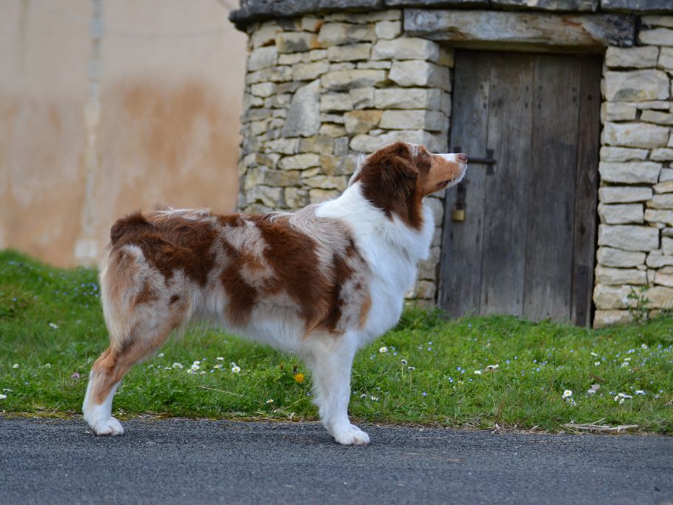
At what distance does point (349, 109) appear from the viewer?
19.1m

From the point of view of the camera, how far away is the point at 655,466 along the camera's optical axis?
9799 mm

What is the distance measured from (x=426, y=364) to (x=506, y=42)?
502 centimetres

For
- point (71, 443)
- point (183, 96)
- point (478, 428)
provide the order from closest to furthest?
point (71, 443) < point (478, 428) < point (183, 96)

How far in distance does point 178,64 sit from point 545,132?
16.9 metres

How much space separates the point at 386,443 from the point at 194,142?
2433 cm

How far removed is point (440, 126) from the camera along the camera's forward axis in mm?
18793

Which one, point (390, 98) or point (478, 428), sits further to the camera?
point (390, 98)

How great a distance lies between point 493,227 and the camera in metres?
19.6

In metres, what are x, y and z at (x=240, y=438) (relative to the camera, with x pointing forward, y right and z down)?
(10.84, -0.56, 1.09)

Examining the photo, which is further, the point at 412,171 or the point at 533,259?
the point at 533,259

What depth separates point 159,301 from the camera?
10386mm

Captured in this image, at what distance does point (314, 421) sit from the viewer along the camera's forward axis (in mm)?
12321

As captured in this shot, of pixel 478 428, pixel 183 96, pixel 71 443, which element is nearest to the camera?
pixel 71 443

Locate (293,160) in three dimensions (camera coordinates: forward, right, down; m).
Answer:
(19.88, -0.46, -0.99)

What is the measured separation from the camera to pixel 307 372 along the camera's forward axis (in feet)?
45.3

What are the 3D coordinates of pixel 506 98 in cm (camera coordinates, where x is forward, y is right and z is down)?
(1937, 178, -162)

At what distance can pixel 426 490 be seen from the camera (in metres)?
8.51

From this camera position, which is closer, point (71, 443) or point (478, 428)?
point (71, 443)

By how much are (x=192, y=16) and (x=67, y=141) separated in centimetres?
397

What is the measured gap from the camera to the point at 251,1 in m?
20.4

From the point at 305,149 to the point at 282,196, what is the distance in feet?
2.15

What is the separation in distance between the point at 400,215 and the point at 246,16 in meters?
9.78
